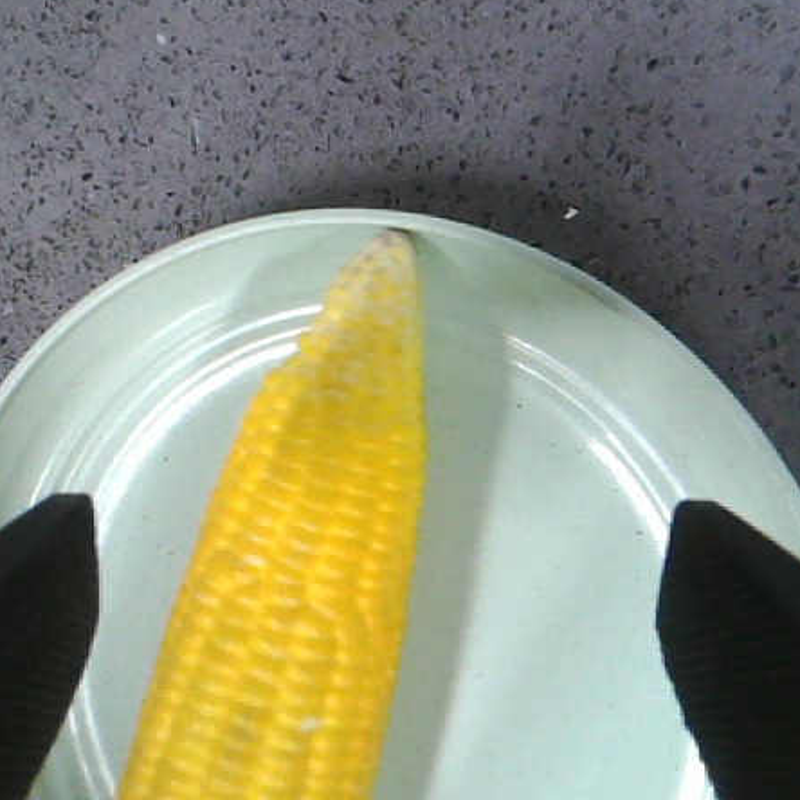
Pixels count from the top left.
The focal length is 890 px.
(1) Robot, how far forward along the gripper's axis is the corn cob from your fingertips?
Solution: 0.023 metres
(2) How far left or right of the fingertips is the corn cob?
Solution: 0.020 metres left
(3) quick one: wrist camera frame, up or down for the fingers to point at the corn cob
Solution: down
